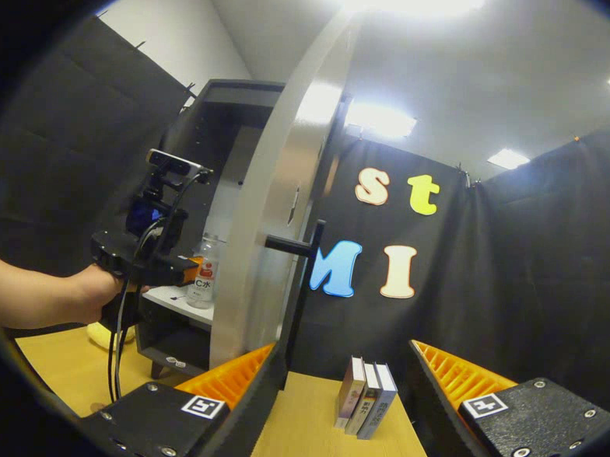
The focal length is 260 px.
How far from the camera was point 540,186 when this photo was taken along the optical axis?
567 millimetres

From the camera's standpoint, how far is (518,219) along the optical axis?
0.66 m

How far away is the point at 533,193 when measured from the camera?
0.60 metres

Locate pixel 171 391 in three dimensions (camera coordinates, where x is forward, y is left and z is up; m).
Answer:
(0.067, 0.057, -0.070)

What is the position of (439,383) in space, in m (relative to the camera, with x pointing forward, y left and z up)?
(0.076, -0.054, -0.076)

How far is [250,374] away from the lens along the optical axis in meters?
0.11

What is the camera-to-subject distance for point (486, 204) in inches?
35.78

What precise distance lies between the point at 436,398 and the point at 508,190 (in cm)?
107.8

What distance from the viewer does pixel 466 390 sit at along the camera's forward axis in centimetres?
6.5

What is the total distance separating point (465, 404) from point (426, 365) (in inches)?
1.78

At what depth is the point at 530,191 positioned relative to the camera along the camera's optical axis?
24.58 inches

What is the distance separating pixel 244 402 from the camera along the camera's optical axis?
76 millimetres

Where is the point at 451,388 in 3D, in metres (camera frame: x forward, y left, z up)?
(0.071, -0.058, -0.078)

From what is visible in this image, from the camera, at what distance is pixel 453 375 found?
0.263 feet
